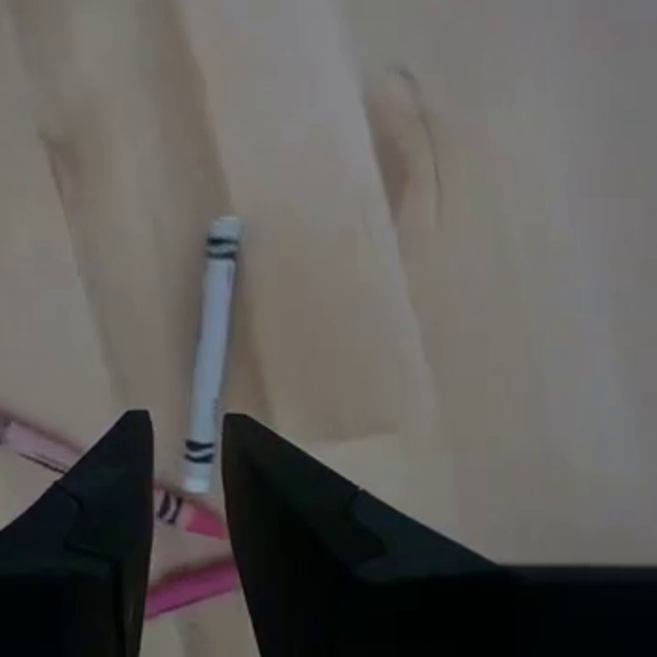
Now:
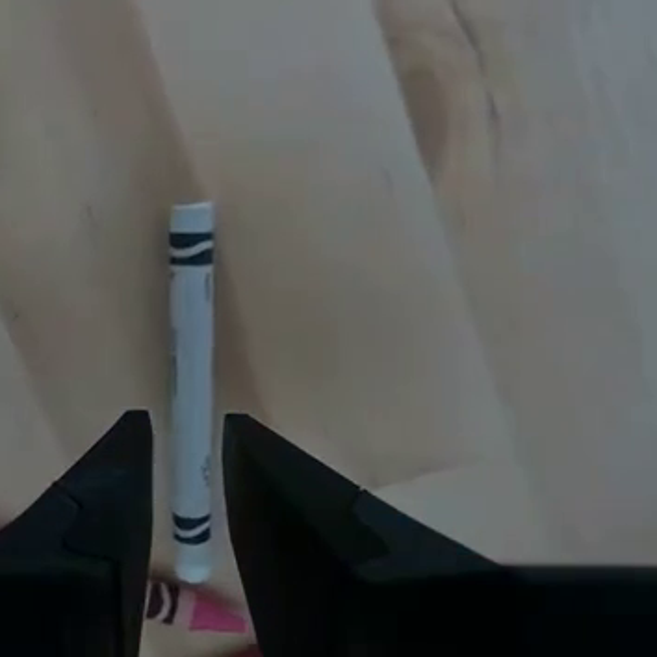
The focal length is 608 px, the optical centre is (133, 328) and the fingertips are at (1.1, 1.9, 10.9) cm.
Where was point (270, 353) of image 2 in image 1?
[269, 329]
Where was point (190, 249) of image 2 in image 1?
[221, 248]
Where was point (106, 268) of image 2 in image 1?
[162, 259]
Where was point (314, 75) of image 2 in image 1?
[318, 138]
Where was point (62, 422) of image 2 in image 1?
[115, 366]
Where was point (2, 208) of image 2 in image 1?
[95, 211]
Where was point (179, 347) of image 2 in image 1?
[204, 316]
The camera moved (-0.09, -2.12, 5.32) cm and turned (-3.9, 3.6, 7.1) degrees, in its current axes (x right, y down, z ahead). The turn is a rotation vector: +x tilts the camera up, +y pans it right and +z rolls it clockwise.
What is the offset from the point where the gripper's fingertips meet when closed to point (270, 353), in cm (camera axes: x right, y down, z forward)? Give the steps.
Match in image 1: (269, 329)
Lens distortion: small
Corrected for the turn = (269, 329) rotated by (3.9, -3.6, -7.1) degrees = (226, 274)
Shift in y = 274 - 353 = -79 px
Pixels from centre = 274 - 328 = -54 px
Depth = (focal length * move down - pixels from centre * move ahead) / shift = (608 * (-2.12) - (-54) * 5.32) / (-79) = (-1288.96 - (-287.28)) / (-79) = -1001.68 / (-79) = 12.7 cm
Right of the camera = (x - centre x) * depth / focal length = (270 - 133) * 12.7 / 608 = 2.9 cm
Down from the camera = (y - centre y) * depth / focal length = (353 - 328) * 12.7 / 608 = 0.5 cm
Offset = (right, down, depth) - fingertips = (2.9, 0.5, 12.7) - (1.1, 1.9, 10.9) = (1.8, -1.4, 1.8) cm
Between the fingers? no
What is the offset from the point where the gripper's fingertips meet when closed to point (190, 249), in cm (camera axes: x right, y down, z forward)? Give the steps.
Match in image 1: (221, 248)
Lens distortion: small
Corrected for the turn = (221, 248) rotated by (3.9, -3.6, -7.1) degrees = (170, 198)
Shift in y = 198 - 249 = -51 px
Pixels from centre = 198 - 328 = -130 px
Depth = (focal length * move down - pixels from centre * move ahead) / shift = (608 * (-2.12) - (-130) * 5.32) / (-51) = (-1288.96 - (-691.6)) / (-51) = -597.36 / (-51) = 11.7 cm
Right of the camera = (x - centre x) * depth / focal length = (190 - 133) * 11.7 / 608 = 1.1 cm
Down from the camera = (y - centre y) * depth / focal length = (249 - 328) * 11.7 / 608 = -1.5 cm
Offset = (right, down, depth) - fingertips = (1.1, -1.5, 11.7) - (1.1, 1.9, 10.9) = (0.0, -3.4, 0.8) cm
Between the fingers? no
